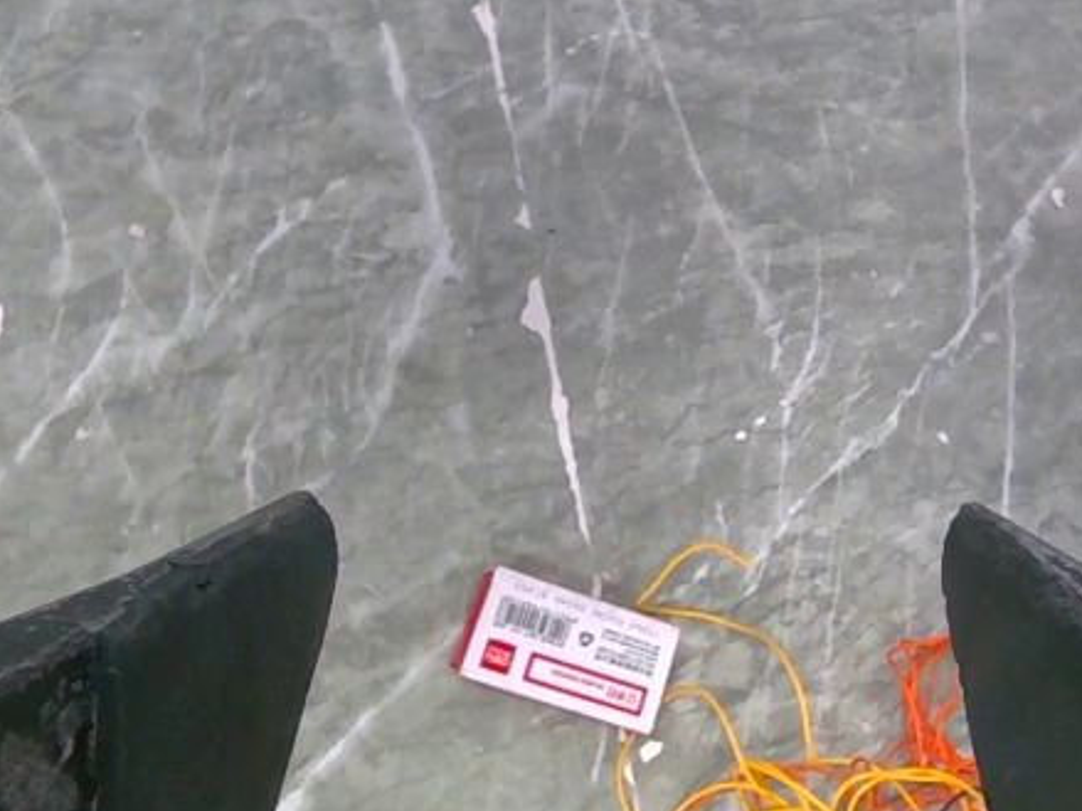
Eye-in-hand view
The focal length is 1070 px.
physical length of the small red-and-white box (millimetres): 70
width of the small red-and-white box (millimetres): 36
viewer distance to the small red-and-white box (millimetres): 357
